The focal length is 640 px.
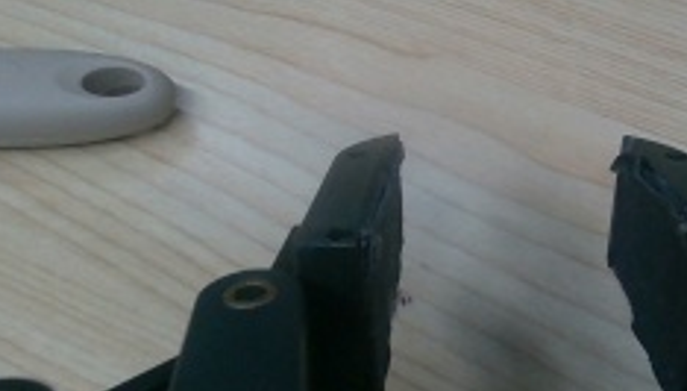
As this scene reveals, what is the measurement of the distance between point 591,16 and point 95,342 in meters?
0.142

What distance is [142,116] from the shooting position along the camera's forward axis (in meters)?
0.153

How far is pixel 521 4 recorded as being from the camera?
16.8cm

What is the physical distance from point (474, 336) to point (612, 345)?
0.028m

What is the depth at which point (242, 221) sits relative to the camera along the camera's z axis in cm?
14.7

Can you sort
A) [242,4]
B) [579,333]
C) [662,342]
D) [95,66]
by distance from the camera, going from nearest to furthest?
[662,342] < [579,333] < [95,66] < [242,4]

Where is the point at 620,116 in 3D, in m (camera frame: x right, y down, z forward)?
(0.068, -0.019, 0.147)

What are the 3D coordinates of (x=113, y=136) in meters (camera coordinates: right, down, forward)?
(-0.052, -0.014, 0.157)

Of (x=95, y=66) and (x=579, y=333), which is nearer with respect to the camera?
(x=579, y=333)

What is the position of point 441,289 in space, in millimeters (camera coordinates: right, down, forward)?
(21, 20, 133)

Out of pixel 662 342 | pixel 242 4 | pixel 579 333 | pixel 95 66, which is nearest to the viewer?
pixel 662 342

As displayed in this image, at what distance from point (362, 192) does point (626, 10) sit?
4.71 inches

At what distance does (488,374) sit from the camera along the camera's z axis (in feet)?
0.406

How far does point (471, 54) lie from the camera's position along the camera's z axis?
0.531 ft

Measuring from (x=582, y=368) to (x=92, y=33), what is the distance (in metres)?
0.149

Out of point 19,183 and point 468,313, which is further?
point 19,183

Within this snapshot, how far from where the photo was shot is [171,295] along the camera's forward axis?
0.462 feet

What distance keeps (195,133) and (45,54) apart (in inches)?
1.45

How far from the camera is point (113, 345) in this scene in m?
0.138

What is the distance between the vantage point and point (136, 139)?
0.530 ft

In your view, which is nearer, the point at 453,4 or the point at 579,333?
the point at 579,333

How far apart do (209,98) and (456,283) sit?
0.077m

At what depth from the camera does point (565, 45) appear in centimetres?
16.0
